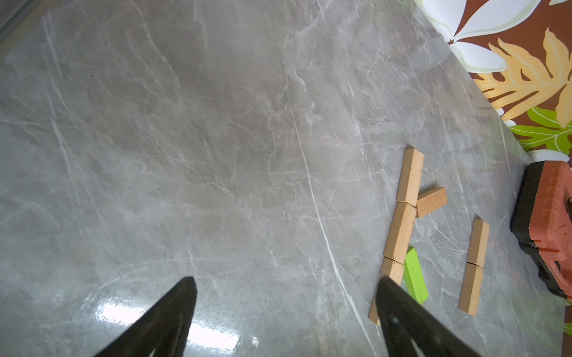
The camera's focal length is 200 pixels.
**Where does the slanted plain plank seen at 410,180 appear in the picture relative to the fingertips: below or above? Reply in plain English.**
In the picture, the slanted plain plank seen at 410,180 is above the fingertips.

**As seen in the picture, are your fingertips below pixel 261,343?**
No.

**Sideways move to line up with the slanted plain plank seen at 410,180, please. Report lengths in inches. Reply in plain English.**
To line the gripper up with the slanted plain plank seen at 410,180, it needs to move 7.0 in to the right.

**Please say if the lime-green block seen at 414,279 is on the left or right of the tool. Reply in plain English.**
To center on the lime-green block seen at 414,279, the arm must translate right.

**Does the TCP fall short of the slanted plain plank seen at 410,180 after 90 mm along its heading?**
Yes

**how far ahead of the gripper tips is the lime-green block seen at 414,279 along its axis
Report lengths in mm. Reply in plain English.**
Moving straight along its axis, the tool tip reaches the level of the lime-green block seen at 414,279 after 126 mm.

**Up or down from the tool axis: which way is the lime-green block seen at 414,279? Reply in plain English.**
In the gripper's frame, the vertical direction toward the lime-green block seen at 414,279 is down.

